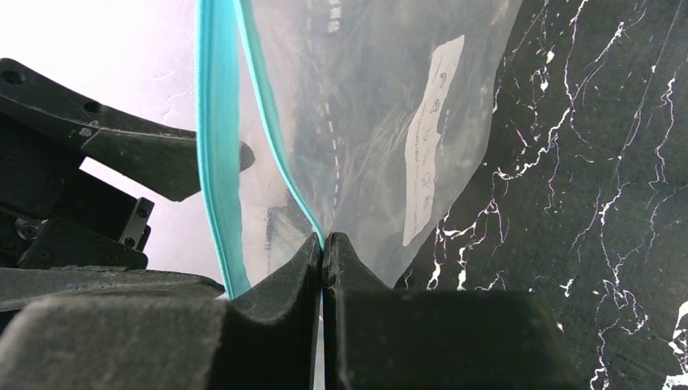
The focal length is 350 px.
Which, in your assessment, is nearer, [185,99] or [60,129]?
[60,129]

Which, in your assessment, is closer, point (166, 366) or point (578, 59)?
point (166, 366)

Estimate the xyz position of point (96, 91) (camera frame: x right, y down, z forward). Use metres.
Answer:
(-0.356, -0.154, 0.501)

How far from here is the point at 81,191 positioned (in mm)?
185

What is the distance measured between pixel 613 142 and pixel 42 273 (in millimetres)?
331

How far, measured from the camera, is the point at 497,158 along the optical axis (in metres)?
0.32

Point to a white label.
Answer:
(430,146)

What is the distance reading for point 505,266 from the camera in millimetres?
321

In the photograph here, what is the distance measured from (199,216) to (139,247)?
475 mm

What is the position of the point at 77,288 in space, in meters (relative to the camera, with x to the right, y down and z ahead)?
(-0.096, 0.032, 0.125)

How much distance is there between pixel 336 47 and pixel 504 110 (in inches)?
9.68

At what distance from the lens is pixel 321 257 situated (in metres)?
0.14

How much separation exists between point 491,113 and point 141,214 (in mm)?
295

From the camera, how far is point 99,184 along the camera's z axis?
0.20m

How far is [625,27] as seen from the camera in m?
0.24

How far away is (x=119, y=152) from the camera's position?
17.7 cm

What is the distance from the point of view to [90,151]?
0.579 feet

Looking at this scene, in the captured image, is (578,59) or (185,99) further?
(185,99)
